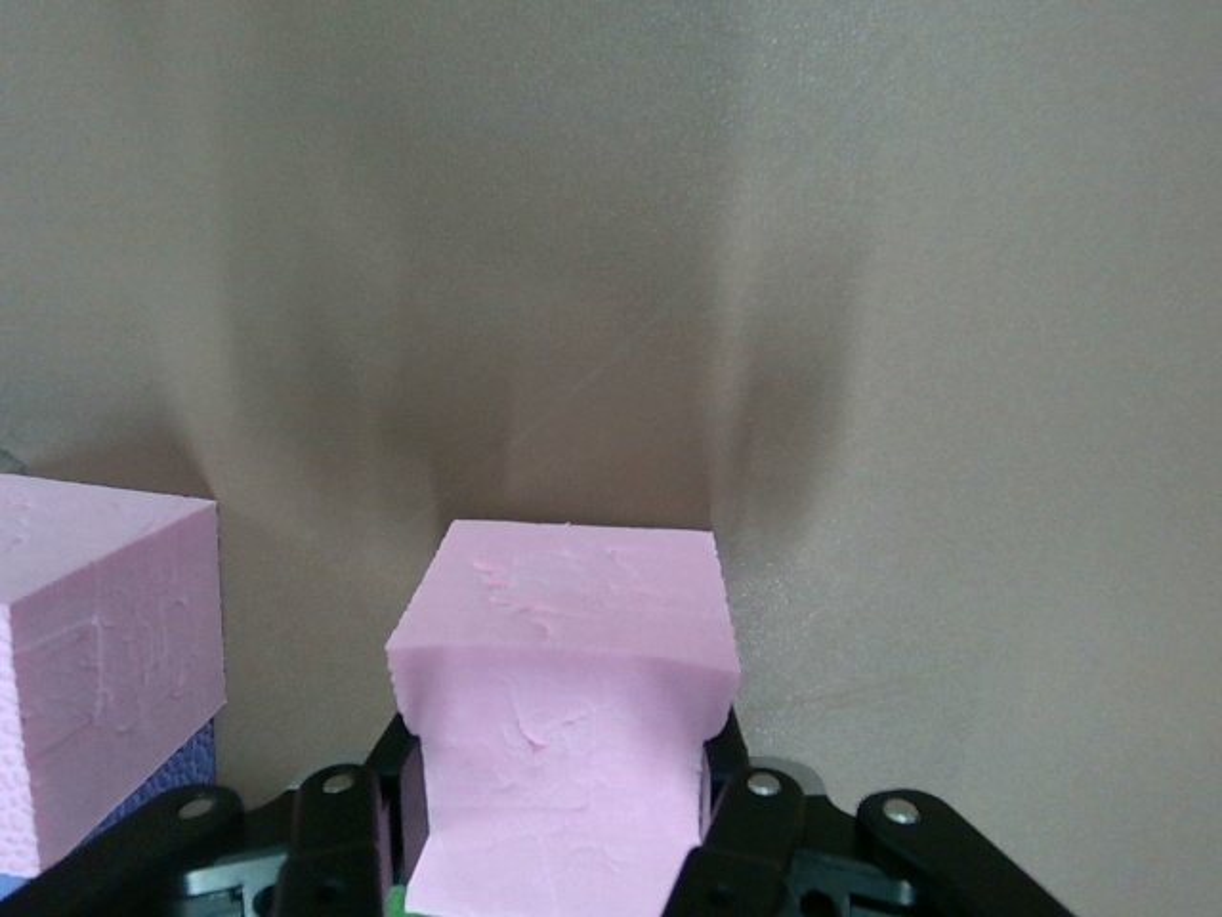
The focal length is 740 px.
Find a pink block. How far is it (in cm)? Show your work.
Position in the image: (111, 663)
Endpoints: (111, 490), (111, 809)
Size in the image = 809 − 490 = 319 px
Actual size ≈ 7.5 cm
Distance from the camera = focal length × actual size / size in the image = 740 × 7.5 / 319 = 17.4 cm
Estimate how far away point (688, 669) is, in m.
0.124
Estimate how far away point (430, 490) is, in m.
0.184
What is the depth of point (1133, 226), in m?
0.157
